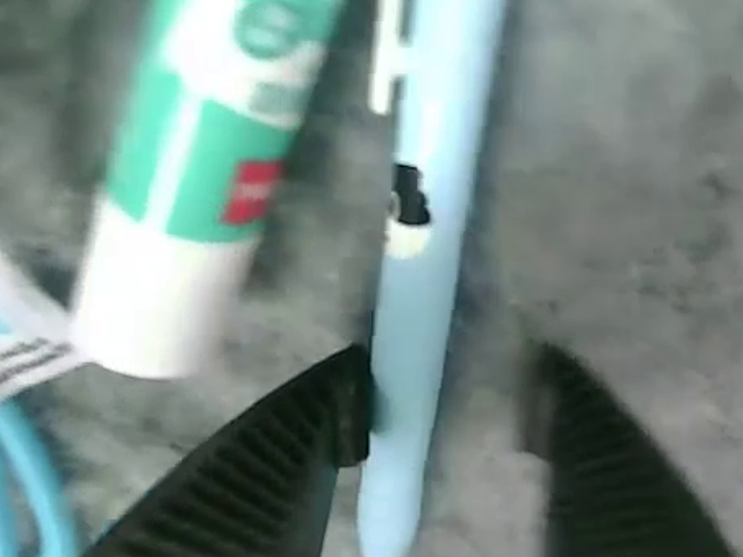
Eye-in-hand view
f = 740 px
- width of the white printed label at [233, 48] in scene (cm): 1.6
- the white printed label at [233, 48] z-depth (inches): 3.1
